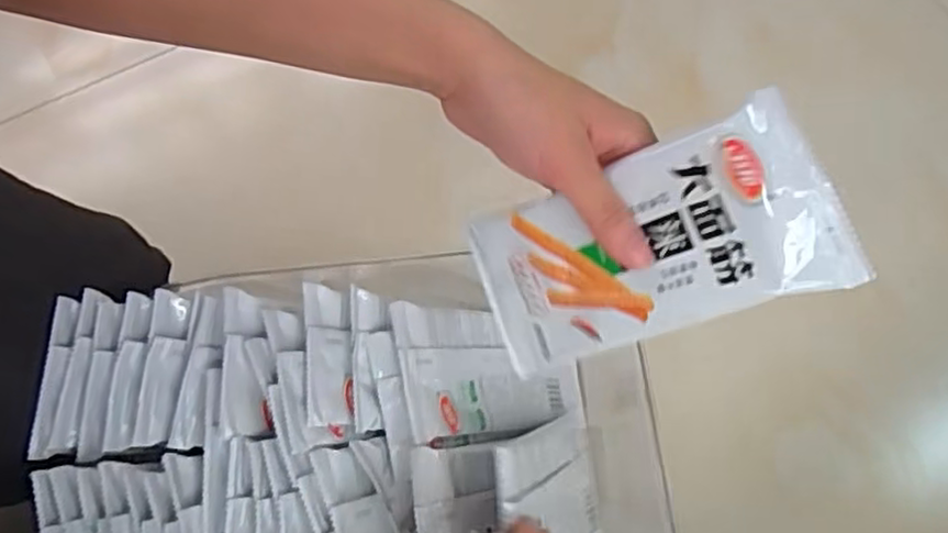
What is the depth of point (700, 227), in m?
0.31
